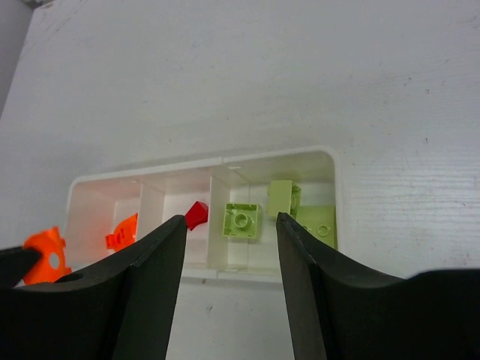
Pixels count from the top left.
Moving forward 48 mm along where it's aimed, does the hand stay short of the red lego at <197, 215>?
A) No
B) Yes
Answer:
B
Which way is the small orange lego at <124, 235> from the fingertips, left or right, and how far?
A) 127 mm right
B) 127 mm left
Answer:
B
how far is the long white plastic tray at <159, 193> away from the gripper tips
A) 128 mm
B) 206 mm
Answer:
B
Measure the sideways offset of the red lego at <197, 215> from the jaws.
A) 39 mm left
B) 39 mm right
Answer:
A
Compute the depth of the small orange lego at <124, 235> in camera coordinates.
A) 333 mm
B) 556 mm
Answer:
A
